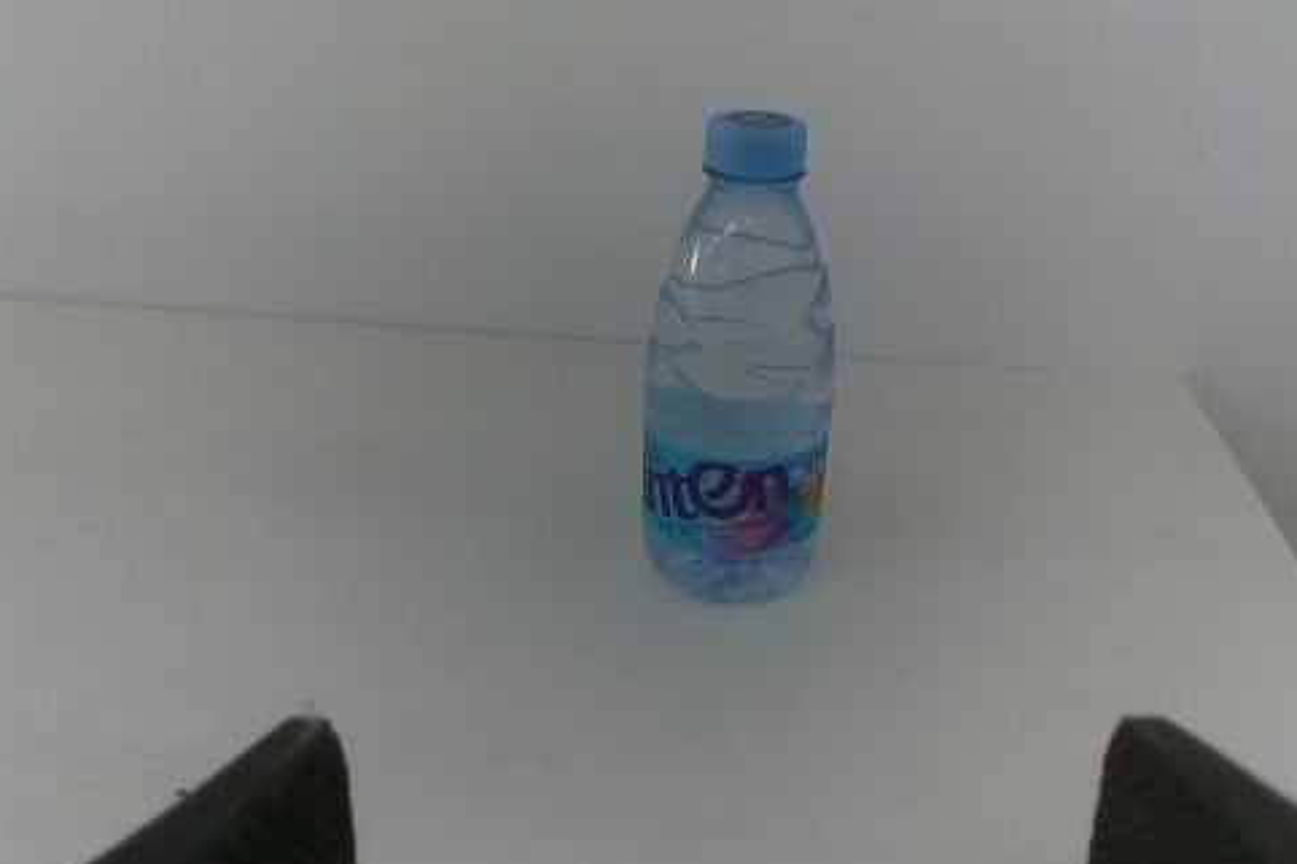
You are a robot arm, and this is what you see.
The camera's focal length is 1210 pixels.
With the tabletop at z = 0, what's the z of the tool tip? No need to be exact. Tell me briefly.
To bring its tips level with the tabletop, the hand must descend 0.17 meters.
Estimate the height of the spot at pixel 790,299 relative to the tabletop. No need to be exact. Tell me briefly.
Measured up from the tabletop, the spot at pixel 790,299 is at 0.11 meters.
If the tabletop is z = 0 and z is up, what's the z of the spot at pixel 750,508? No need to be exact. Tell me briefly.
Measured up from the tabletop, the spot at pixel 750,508 is at 0.04 meters.
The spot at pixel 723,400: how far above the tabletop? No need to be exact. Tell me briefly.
The spot at pixel 723,400 is 0.08 meters above the tabletop.
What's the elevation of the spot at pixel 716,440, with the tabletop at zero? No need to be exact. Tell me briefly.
Relative to the tabletop, the height of the spot at pixel 716,440 is 0.07 meters.
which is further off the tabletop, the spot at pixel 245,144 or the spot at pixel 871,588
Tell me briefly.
The one that's higher is the spot at pixel 245,144.
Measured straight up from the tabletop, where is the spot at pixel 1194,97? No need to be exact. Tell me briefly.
Relative to the tabletop, the height of the spot at pixel 1194,97 is 0.14 meters.
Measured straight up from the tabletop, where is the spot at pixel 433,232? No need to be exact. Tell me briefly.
The spot at pixel 433,232 is 0.05 meters above the tabletop.
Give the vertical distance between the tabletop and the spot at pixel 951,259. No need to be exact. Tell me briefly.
Relative to the tabletop, the height of the spot at pixel 951,259 is 0.06 meters.
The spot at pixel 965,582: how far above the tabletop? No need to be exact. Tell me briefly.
The spot at pixel 965,582 is 0.00 meters above the tabletop.
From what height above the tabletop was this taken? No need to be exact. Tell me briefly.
The camera is 0.25 meters above the tabletop.
